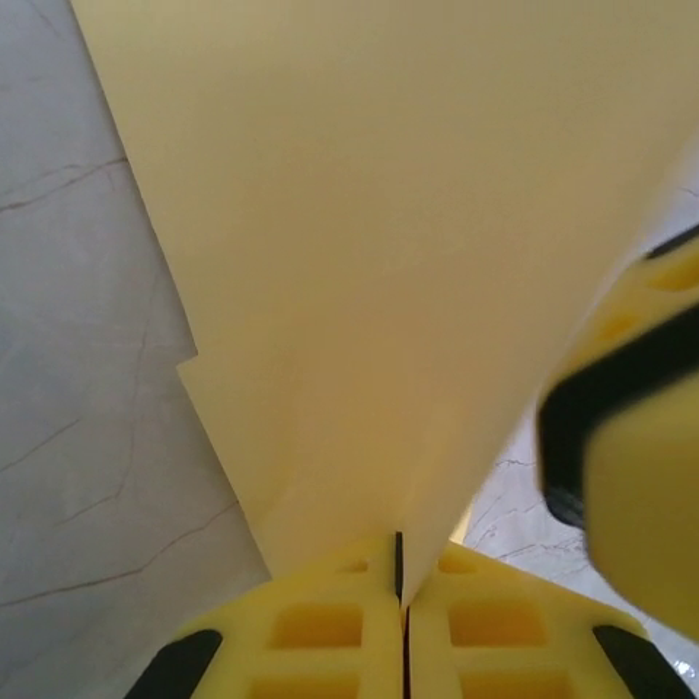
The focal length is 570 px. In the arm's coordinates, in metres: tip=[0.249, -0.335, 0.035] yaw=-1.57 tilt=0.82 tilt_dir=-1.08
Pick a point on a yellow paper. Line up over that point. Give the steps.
Yellow paper: at (396, 190)
Going straight down, the gripper lands at: (343, 538)
Error right in the image ≈ 0.013 m
Error up in the image ≈ 0.063 m
Image right, in the arm's axes = (cos(yaw), sin(yaw)) = (cos(-1.57), sin(-1.57)) = (0.001, -1.000)
Image up, in the arm's axes = (-sin(yaw), cos(yaw)) = (1.000, 0.001)
Move = error right × image right + error up × image up = 0.013 × (0.001, -1.000) + 0.063 × (1.000, 0.001) = (0.063, -0.013) m
Goal = tip + move = (0.249, -0.335) + (0.063, -0.013) = (0.312, -0.348) m
Distance to move = √(0.063² + (-0.013)²) = 0.064 m
Already lined up (within 0.02 m)? 0.064 ≥ 0.02, so no
